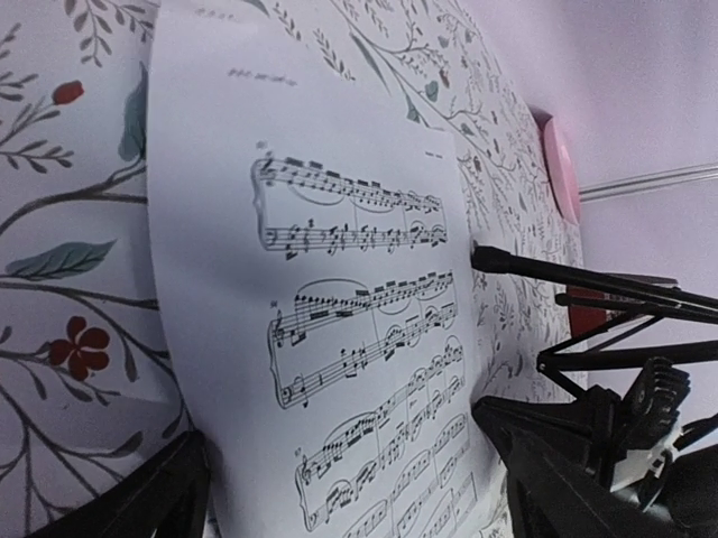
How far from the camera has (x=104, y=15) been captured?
8.4 centimetres

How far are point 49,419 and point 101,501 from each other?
0.093ft

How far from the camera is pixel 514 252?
1.124 ft

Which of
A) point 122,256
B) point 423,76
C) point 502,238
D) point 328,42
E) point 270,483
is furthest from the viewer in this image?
point 502,238

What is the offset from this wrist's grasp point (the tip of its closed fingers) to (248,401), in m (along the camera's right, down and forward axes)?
(-0.034, -0.009, 0.017)

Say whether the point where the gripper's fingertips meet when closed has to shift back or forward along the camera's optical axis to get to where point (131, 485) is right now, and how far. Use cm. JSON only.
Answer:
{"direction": "back", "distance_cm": 3.2}

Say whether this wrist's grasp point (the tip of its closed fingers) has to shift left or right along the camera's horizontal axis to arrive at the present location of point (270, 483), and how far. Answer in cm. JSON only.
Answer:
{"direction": "left", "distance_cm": 2.9}

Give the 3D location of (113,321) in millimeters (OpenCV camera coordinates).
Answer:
(-63, 15, 85)

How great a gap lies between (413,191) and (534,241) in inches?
10.82

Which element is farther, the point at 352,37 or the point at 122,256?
the point at 352,37

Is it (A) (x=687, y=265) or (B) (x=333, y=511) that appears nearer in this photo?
(B) (x=333, y=511)

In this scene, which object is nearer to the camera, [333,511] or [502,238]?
[333,511]

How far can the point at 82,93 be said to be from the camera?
0.081m

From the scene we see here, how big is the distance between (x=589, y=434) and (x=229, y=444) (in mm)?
220

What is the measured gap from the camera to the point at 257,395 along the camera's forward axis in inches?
4.48

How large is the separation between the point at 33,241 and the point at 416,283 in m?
0.165

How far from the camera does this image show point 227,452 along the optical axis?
102 mm

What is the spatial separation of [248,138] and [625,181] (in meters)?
0.974

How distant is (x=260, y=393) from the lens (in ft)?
0.378

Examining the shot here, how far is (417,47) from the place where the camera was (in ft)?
0.805

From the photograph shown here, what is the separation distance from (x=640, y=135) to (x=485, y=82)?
0.502 m

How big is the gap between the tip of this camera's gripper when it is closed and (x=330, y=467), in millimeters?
47

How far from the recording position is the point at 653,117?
0.534 m

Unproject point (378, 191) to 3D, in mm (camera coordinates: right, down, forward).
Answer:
(11, -34, 178)

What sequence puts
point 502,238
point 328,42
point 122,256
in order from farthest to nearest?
point 502,238
point 328,42
point 122,256

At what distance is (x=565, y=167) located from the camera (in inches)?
25.79

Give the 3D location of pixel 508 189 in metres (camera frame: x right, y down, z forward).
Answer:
(0.152, -0.074, 0.356)
